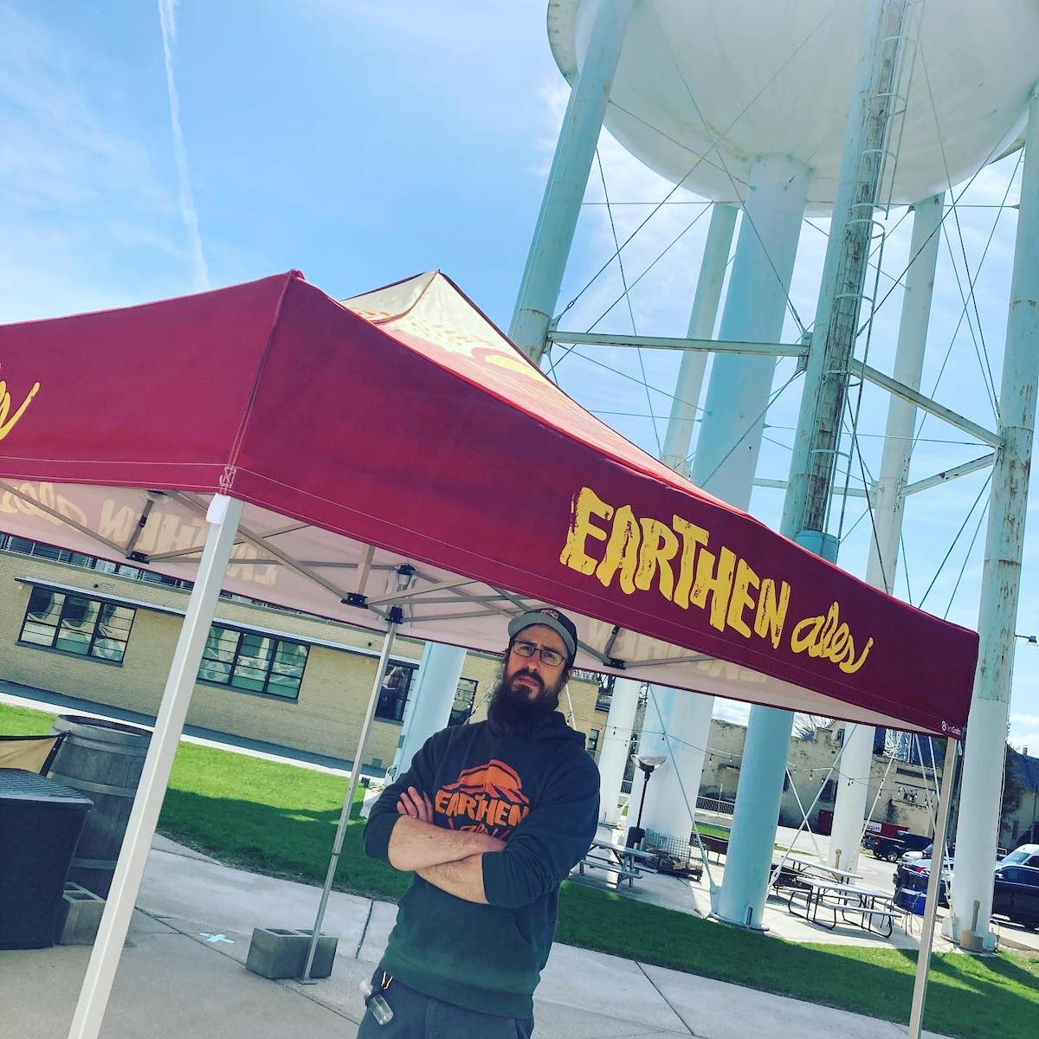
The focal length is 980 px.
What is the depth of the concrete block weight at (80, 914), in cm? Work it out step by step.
Opposite edges: (79, 886), (71, 946)
Actual size ~ 32.0 cm
Size in the image = sqrt((79 - 71)**2 + (946 - 886)**2) = 61 px
Depth = focal length * actual size / size in the image = 980 * 32.0 / 61 = 514.1 cm
